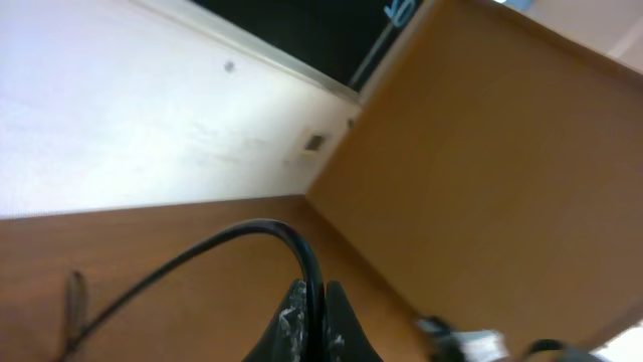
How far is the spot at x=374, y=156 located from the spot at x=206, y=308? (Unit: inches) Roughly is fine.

Straight line: 27 inches.

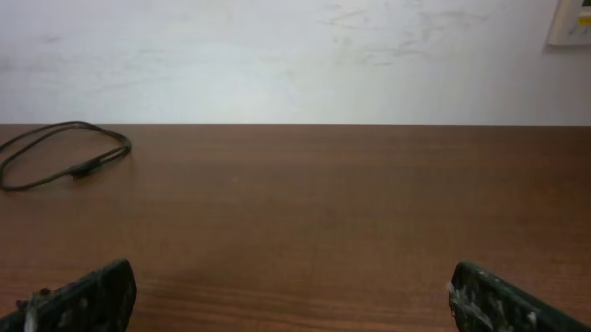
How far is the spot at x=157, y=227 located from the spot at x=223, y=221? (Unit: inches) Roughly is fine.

Straight line: 3 inches.

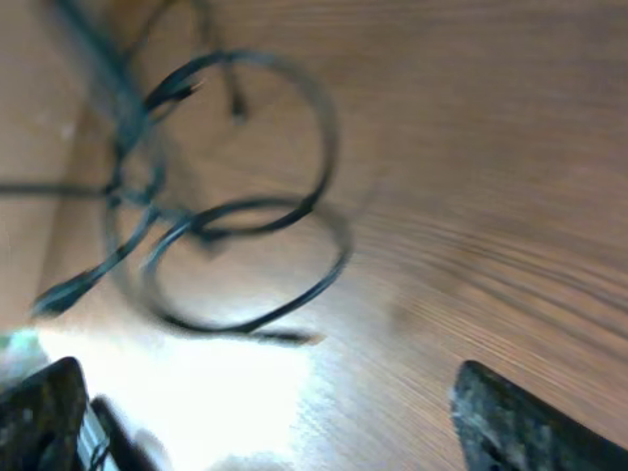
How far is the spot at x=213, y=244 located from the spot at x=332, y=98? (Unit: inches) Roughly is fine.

Straight line: 7 inches.

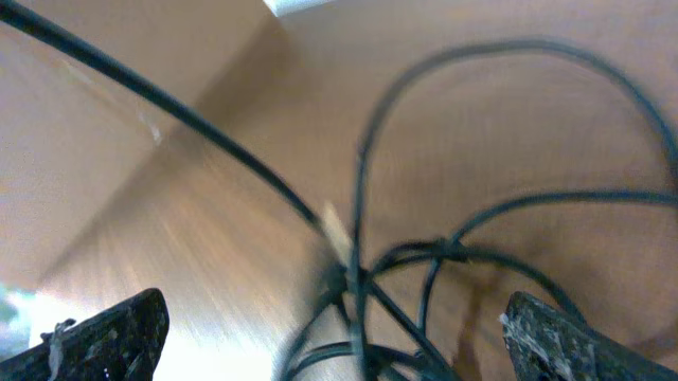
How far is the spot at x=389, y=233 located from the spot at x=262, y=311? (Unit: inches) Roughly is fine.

Straight line: 5 inches.

